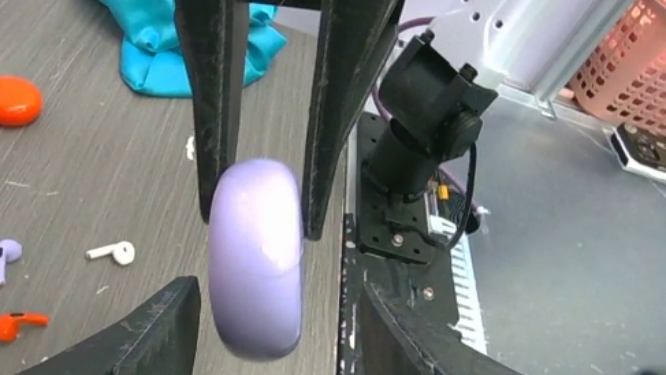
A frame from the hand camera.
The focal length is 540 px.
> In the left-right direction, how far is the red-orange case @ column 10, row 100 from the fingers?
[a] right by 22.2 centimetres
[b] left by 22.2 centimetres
[b] left by 22.2 centimetres
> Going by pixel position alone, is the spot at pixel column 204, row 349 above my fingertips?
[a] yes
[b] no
[b] no
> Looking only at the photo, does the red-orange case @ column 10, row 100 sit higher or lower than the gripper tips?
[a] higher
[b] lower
[a] higher
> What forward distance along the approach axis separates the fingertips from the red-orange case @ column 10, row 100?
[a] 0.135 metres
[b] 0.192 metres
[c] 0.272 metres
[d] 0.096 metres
[c] 0.272 metres
